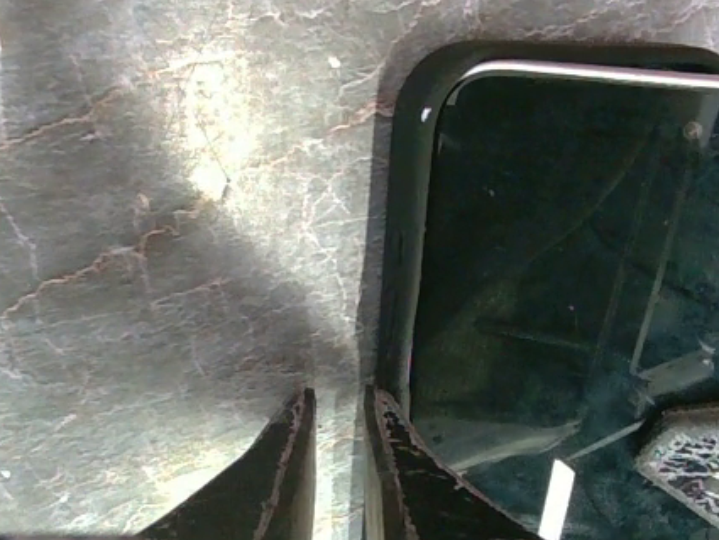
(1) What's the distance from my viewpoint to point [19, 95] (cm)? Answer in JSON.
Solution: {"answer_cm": 10.7}
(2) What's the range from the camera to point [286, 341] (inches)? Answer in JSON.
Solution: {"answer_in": 5.6}
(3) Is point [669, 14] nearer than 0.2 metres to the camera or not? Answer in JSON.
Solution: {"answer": true}
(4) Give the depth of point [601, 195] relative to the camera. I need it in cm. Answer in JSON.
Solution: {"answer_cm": 12.9}
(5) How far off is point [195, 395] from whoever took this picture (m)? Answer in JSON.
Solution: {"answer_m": 0.138}
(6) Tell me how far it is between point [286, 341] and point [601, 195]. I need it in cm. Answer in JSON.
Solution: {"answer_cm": 6.4}
